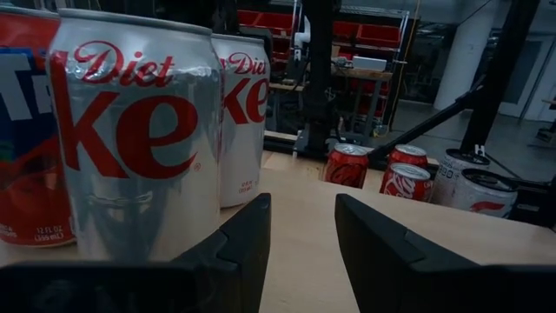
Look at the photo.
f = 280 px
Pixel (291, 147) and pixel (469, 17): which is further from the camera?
pixel (469, 17)
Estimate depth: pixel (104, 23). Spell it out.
four inches
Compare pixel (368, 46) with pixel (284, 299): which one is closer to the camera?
pixel (284, 299)
